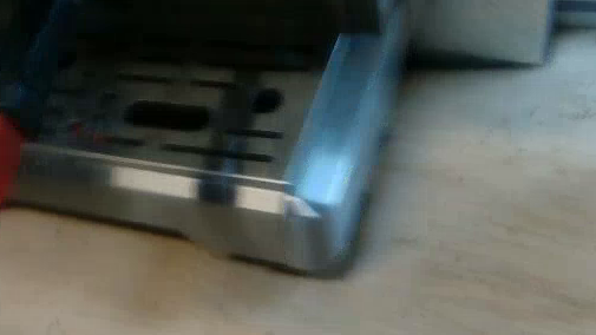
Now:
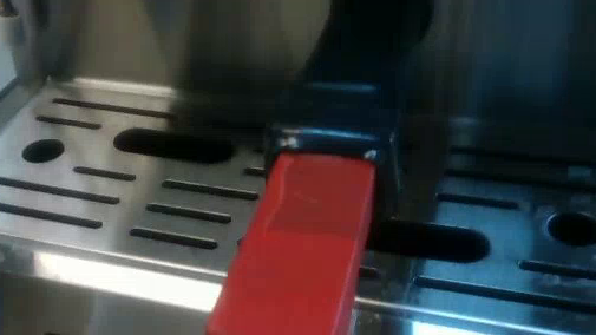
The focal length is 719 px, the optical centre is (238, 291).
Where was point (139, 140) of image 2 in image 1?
hidden
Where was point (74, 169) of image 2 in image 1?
out of view
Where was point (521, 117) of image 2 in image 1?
[266, 16]
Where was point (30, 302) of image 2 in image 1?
out of view
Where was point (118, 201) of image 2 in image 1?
hidden
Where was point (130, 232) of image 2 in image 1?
hidden
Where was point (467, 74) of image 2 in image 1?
out of view
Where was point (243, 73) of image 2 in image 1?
out of view
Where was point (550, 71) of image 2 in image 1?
out of view
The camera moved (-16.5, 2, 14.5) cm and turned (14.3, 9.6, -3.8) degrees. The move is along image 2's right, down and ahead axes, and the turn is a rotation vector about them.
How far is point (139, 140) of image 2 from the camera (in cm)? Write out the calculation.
In image 1: hidden, so can't triangulate
Depth by eye ≈ 33.3 cm
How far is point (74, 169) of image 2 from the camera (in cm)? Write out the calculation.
In image 1: out of view, so can't triangulate
Depth by eye ≈ 31.6 cm
